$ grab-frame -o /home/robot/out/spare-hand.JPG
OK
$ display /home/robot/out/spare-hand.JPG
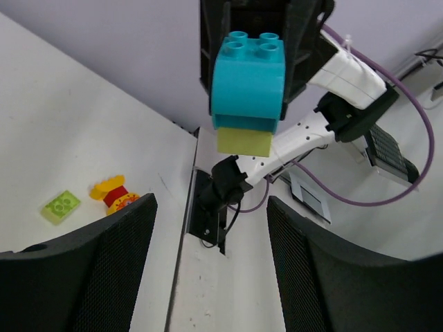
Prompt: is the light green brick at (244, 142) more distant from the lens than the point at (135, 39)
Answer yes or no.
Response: no

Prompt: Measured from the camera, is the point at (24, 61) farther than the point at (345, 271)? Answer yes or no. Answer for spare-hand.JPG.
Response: yes

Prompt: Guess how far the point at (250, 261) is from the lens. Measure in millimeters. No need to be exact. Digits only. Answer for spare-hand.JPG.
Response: 675

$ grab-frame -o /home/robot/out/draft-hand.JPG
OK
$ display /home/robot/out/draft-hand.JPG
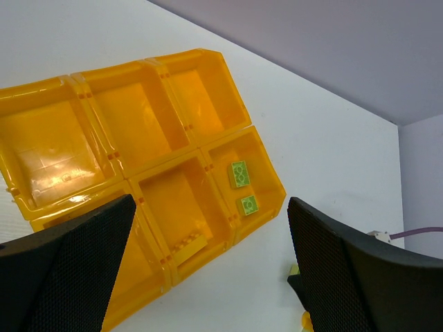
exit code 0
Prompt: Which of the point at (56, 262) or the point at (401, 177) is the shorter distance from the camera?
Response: point at (56, 262)

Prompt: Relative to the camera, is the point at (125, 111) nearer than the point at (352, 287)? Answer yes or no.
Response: no

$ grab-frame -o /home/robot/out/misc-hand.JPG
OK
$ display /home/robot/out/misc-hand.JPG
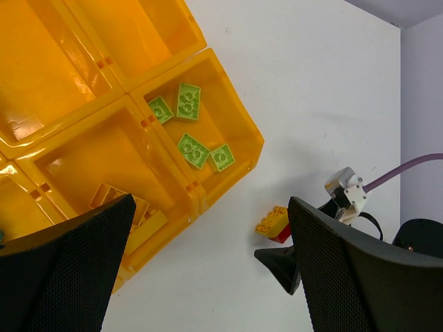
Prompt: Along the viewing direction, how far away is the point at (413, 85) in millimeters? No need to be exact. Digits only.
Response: 694

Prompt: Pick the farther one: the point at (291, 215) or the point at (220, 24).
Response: point at (220, 24)

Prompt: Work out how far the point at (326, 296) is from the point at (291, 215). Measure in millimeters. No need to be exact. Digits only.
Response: 53

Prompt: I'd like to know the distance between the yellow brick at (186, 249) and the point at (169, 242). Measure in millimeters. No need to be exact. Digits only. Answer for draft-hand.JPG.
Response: 35

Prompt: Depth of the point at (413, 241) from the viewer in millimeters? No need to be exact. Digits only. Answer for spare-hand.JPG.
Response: 1110

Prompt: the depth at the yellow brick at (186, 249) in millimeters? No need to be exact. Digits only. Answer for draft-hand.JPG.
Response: 434

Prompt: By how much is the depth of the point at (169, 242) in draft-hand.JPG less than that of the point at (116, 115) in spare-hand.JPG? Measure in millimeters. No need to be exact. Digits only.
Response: 215

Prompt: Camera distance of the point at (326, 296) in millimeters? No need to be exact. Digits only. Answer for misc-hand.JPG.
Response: 95

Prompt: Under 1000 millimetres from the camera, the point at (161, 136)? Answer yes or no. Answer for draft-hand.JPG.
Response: yes

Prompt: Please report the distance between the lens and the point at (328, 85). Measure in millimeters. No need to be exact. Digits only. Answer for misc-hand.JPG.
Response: 547

